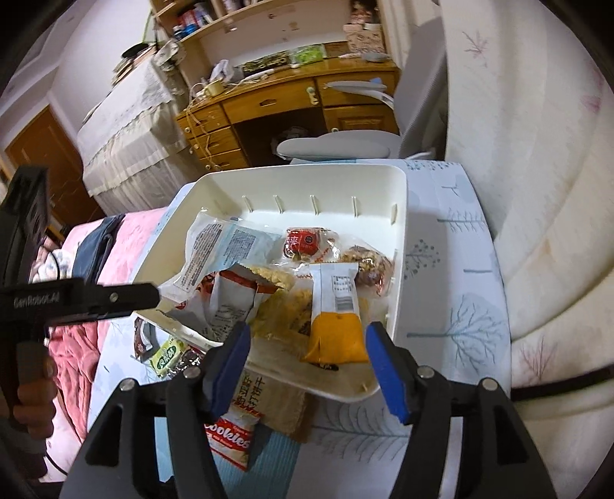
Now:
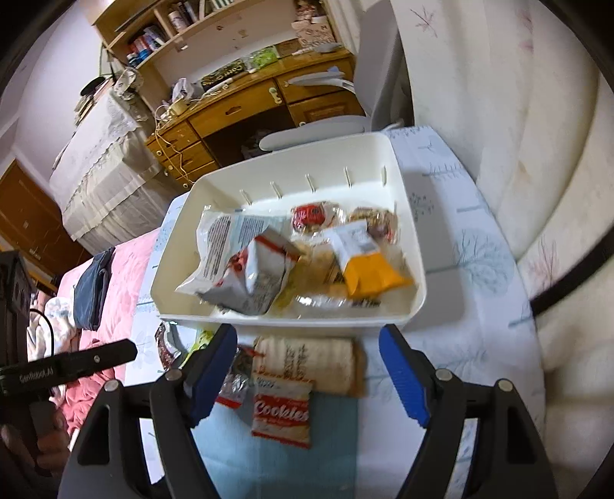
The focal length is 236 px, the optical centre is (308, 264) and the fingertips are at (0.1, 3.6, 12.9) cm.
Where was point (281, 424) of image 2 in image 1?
[223, 443]
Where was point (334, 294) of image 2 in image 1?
[298, 343]
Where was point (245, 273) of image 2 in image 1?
[209, 301]
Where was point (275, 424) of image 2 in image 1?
[218, 441]
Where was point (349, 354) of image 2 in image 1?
[301, 401]
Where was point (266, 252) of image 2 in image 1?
[232, 286]
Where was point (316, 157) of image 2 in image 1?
[326, 179]
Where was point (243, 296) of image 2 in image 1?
[203, 323]
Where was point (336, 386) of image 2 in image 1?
[282, 426]
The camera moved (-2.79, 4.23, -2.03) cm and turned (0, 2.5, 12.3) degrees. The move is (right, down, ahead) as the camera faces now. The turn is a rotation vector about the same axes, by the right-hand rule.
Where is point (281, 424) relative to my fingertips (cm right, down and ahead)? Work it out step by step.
In image 1: (223, 443)
Lens distortion: too large to triangulate
Depth by eye ≈ 20.6 cm
Right of the camera ≈ -2.9 cm
Down from the camera ≈ 16.9 cm
From the fingertips = (right, down, depth) - fingertips = (-2.9, 16.9, 20.6) - (0.1, 3.6, 12.9) = (-3.0, 13.3, 7.7) cm
Between the fingers? no
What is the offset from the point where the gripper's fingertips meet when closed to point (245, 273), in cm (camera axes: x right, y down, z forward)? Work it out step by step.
In image 1: (209, 301)
Lens distortion: too large to triangulate
Depth by eye ≈ 20.5 cm
Right of the camera = (x - centre x) · depth / focal length = (245 - 308) · 20.5 / 236 = -5.5 cm
Down from the camera = (y - centre y) · depth / focal length = (273 - 264) · 20.5 / 236 = 0.8 cm
From the fingertips = (right, down, depth) - fingertips = (-5.5, 0.8, 20.5) - (0.1, 3.6, 12.9) = (-5.6, -2.8, 7.6) cm
Between the fingers? no
